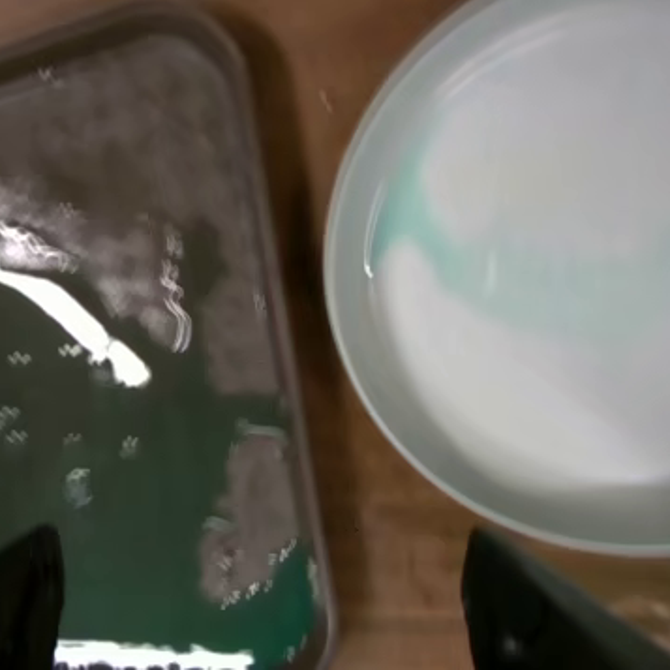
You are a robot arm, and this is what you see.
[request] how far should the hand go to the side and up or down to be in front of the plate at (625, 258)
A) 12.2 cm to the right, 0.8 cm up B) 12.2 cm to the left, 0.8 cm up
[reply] A)
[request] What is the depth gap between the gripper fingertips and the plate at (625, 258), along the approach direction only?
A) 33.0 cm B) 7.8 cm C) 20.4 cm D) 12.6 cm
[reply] D)
